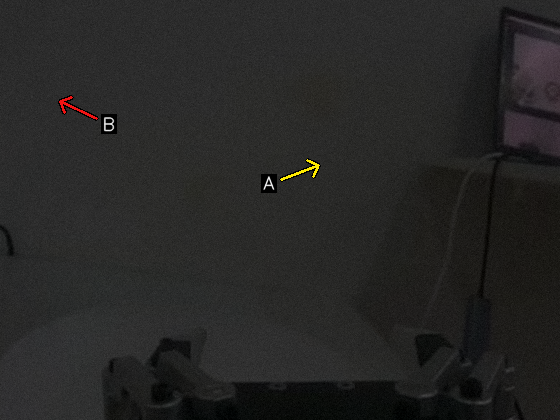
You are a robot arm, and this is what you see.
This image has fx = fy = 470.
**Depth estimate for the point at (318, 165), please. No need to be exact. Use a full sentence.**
From where the picture was taken, the point at (318, 165) is about 0.76 metres away.

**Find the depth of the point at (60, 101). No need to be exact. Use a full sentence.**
The estimated depth of the point at (60, 101) from the camera is 0.67 metres.

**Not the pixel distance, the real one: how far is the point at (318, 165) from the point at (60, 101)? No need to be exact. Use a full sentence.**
The actual distance between the point at (318, 165) and the point at (60, 101) is close to 0.39 metres.

